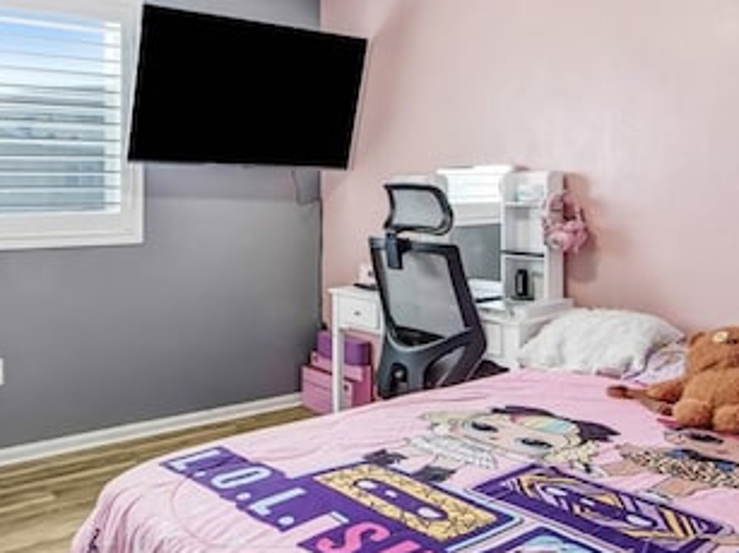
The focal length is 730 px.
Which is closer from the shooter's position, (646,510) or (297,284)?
(646,510)

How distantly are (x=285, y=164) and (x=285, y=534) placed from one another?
8.73 feet

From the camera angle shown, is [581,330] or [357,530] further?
[581,330]

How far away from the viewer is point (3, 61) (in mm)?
3004

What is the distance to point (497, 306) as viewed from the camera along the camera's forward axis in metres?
3.05

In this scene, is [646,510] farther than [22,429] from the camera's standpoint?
No

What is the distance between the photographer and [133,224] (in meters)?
3.45

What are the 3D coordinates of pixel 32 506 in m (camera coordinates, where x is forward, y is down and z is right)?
(2.72, 0.90, -1.32)

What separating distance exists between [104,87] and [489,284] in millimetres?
2016

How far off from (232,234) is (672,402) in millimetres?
2324

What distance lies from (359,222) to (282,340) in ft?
2.62

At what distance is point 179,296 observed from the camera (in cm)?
367

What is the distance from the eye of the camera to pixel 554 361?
273 cm

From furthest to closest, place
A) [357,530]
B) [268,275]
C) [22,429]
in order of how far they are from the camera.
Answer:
[268,275], [22,429], [357,530]

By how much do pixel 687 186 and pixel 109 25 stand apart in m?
2.56

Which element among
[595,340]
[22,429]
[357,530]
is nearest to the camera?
[357,530]

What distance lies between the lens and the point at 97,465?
10.4ft

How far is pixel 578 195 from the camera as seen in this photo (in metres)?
3.09

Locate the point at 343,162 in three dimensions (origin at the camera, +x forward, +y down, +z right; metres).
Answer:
(3.97, -0.63, -0.16)

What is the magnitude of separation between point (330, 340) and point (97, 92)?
1.83 m

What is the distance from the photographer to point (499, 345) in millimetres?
2961

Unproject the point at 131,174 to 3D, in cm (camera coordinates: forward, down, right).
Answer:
(341, -50, -117)

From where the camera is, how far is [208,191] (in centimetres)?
373
